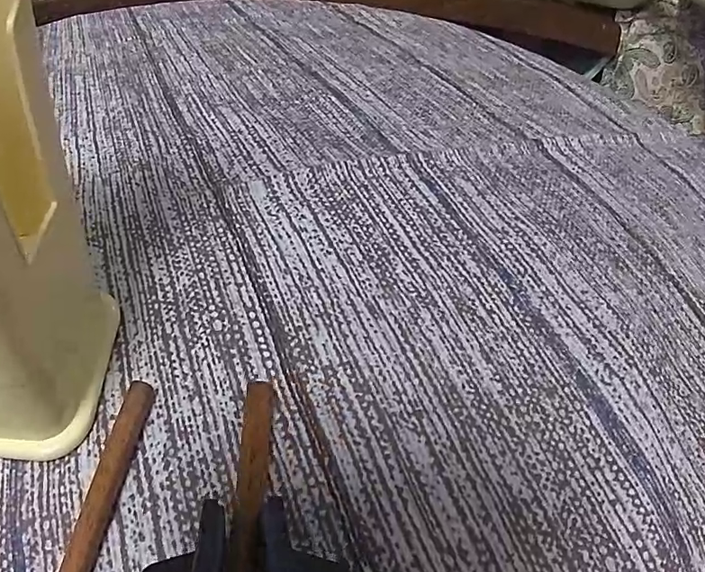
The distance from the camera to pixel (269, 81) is 30.5 cm.
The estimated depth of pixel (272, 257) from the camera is 18.9 cm.
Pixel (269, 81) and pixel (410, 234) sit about 15.6 cm from each other.
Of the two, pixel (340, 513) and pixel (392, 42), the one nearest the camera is pixel (340, 513).
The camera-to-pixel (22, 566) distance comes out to 10.4 cm.
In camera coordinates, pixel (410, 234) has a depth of 20.5 cm.
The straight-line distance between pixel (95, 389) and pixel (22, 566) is 5.5 cm.
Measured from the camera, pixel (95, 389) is 14.2 cm away.
